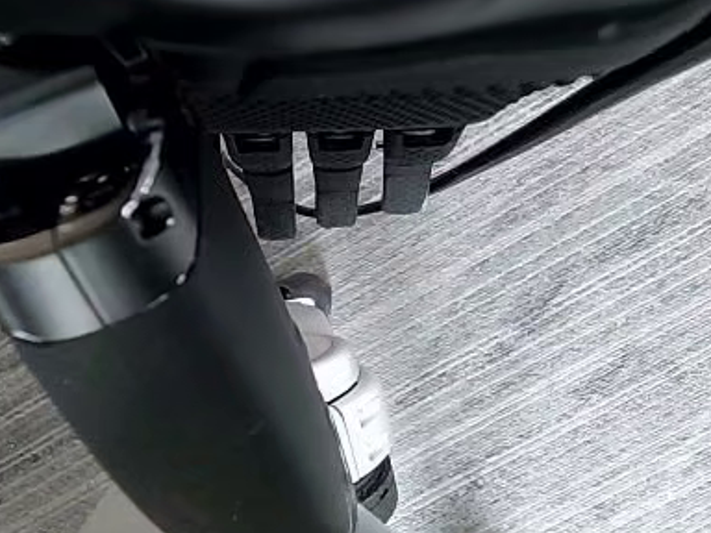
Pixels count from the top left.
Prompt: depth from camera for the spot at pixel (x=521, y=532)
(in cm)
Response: 60.0 centimeters

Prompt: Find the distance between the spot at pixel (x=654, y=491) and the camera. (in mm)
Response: 609 millimeters

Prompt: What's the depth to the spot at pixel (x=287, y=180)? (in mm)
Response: 147 millimeters

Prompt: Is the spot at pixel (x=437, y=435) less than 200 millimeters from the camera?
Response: Nope

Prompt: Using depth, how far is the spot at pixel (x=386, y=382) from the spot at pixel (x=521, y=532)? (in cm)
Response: 20.5 centimeters

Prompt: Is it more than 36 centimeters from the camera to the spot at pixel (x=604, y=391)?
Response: Yep

